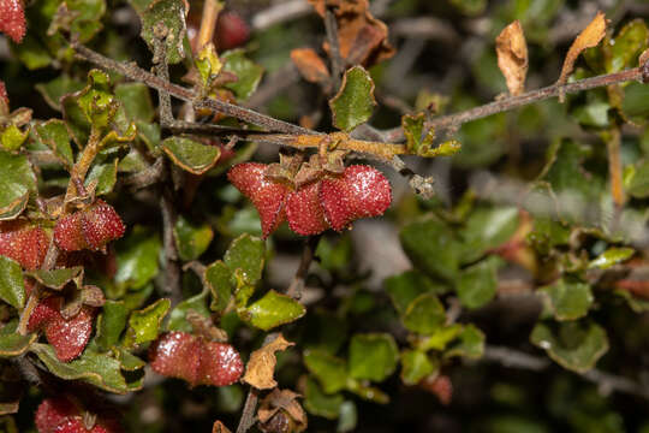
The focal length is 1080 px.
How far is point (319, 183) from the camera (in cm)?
13.7
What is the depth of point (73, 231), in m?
0.134
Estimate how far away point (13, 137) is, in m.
0.142
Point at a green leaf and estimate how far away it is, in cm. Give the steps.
Position in the image: (88, 369)
Endpoints: (30, 350), (141, 386)
Size in the image = √((141 − 30)² + (386 − 350)²) = 117 px
True size ≈ 1.5 cm
Depth = focal length × true size / size in the image = 1080 × 1.5 / 117 = 13.8 cm
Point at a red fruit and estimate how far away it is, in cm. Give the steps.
Position in the image: (195, 360)
Endpoints: (149, 349), (242, 369)
Size in the image = √((242 − 149)² + (369 − 349)²) = 95 px
True size ≈ 1.3 cm
Depth = focal length × true size / size in the image = 1080 × 1.3 / 95 = 14.8 cm
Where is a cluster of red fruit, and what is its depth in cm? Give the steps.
Position in the image: (313, 197)
Endpoints: (230, 181), (391, 200)
Size in the image = √((391 − 230)² + (200 − 181)²) = 162 px
True size ≈ 2.1 cm
Depth = focal length × true size / size in the image = 1080 × 2.1 / 162 = 14.0 cm
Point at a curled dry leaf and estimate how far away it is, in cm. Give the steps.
Position in the image: (583, 43)
Endpoints: (557, 83), (603, 15)
Size in the image = √((603 − 557)² + (83 − 15)²) = 82 px
True size ≈ 1.1 cm
Depth = focal length × true size / size in the image = 1080 × 1.1 / 82 = 14.5 cm
